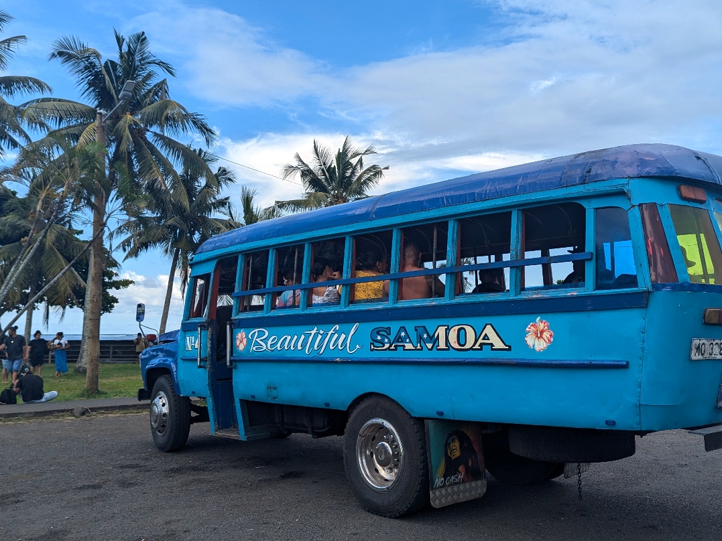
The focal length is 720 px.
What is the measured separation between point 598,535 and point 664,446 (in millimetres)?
4484

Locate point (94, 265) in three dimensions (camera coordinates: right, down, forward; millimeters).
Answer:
(-6328, -119, 17456)

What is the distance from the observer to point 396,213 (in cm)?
605

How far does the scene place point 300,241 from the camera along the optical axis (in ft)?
23.1

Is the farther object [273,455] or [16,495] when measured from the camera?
[273,455]

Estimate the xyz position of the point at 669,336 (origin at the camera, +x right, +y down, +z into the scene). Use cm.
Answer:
(182, 39, 417)

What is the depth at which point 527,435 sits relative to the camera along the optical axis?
198 inches

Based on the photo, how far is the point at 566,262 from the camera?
15.4ft

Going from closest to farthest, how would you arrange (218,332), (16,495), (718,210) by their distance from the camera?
(718,210), (16,495), (218,332)

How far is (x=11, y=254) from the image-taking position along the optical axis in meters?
29.1

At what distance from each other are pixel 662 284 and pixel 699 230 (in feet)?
2.17

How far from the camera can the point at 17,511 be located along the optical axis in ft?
20.4

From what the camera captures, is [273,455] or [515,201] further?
[273,455]

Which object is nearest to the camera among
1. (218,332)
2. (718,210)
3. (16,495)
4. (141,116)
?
(718,210)

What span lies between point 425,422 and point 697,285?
2267 millimetres

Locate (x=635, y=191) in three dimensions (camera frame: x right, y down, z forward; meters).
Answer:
(1.70, -0.49, 4.41)

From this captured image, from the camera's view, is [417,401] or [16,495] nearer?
[417,401]

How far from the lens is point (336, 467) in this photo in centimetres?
793

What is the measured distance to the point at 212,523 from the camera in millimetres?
5681

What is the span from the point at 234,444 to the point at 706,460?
19.4ft

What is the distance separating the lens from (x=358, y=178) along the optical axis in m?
30.5

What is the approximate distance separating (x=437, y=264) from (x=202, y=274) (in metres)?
3.93

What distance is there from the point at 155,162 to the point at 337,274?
19201mm
